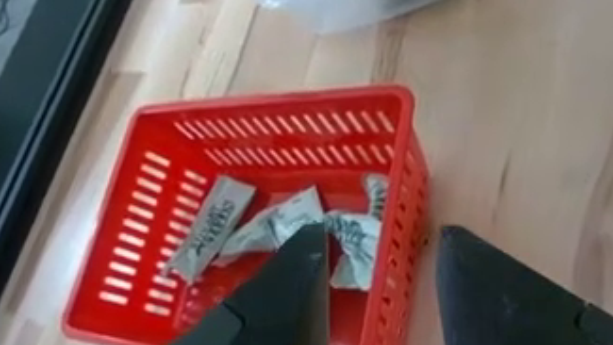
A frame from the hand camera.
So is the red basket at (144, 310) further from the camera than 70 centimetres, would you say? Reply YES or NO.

NO.

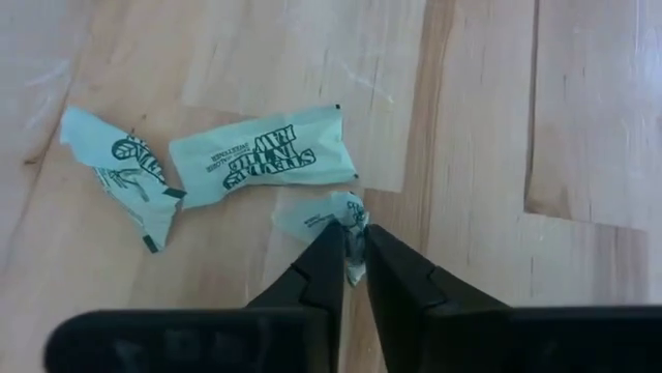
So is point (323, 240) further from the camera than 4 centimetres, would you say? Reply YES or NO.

YES.

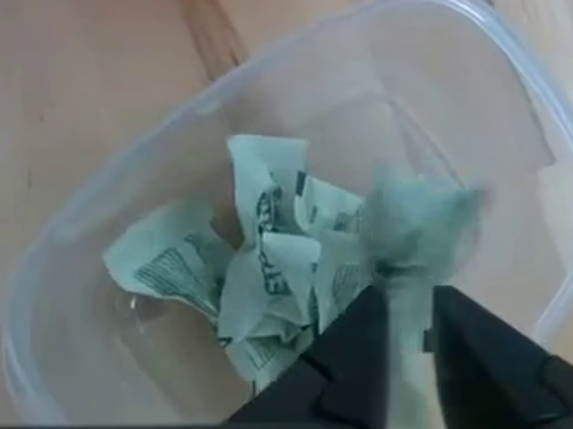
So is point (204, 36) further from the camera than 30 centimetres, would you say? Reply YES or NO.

NO.

